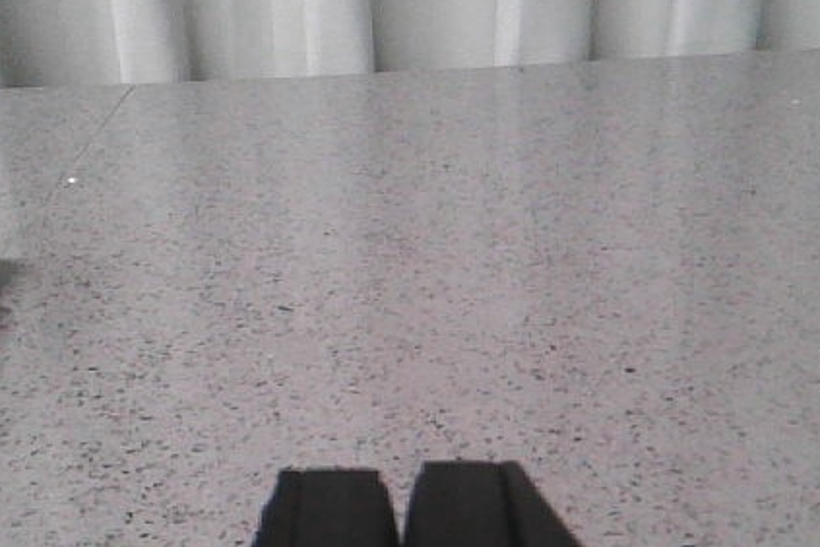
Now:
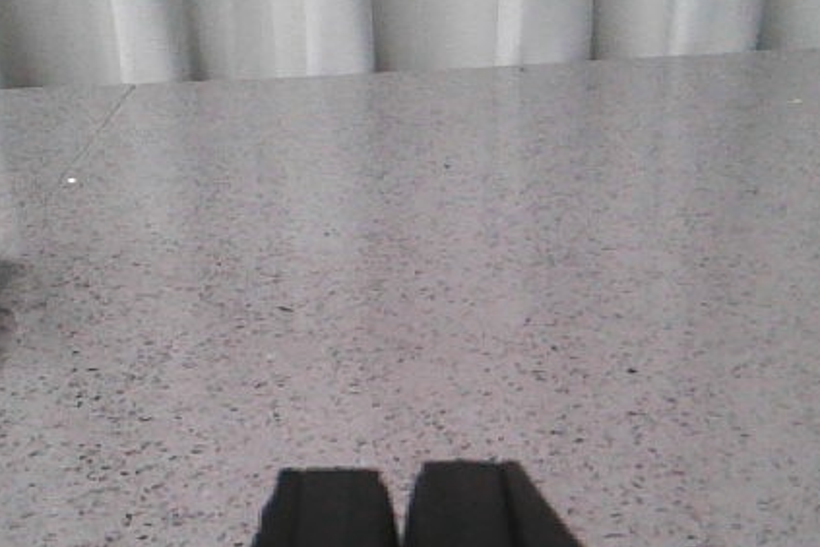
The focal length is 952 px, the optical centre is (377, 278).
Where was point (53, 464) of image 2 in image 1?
[54, 462]
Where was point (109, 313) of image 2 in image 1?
[110, 312]
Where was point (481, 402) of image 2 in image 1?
[480, 401]
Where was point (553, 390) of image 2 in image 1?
[552, 389]
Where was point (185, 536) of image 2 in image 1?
[186, 534]
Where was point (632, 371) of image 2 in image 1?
[631, 370]
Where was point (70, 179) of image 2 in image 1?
[70, 179]
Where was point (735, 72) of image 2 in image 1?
[734, 73]
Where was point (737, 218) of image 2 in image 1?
[735, 218]
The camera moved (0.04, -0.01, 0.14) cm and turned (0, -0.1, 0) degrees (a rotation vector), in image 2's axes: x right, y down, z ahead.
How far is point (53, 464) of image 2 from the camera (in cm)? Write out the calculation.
In image 1: (54, 462)
Lens distortion: small
Without the rotation = (54, 462) rotated by (0, 0.1, 0) degrees = (56, 462)
Parallax in x = 56 - 53 = 3 px, too small to triangulate
Estimated depth ~ 27.5 cm
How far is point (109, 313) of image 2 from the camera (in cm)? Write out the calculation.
In image 1: (110, 312)
Lens distortion: small
Without the rotation = (110, 312) rotated by (0, 0.1, 0) degrees = (112, 312)
Parallax in x = 112 - 109 = 3 px, too small to triangulate
Estimated depth ~ 35.9 cm
